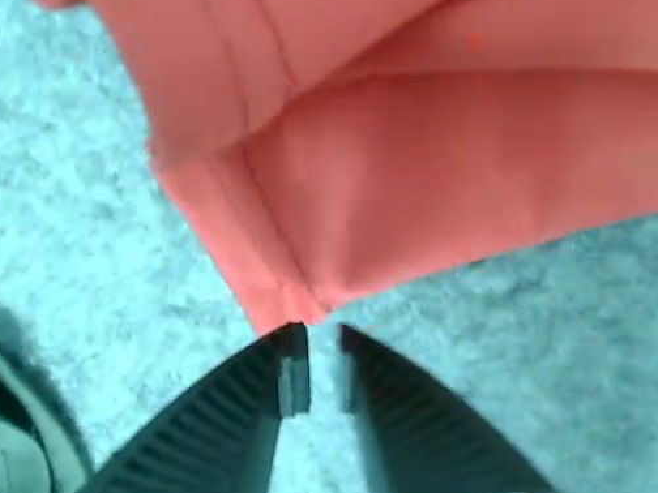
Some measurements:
Prompt: Estimate the true distance between the spot at pixel (304, 120) and the spot at pixel (449, 181).
Response: 36 mm

Prompt: Depth reading at the spot at pixel (158, 268)?
Response: 144 mm

Prompt: The spot at pixel (627, 26) is how far from the camera?
Response: 117 mm

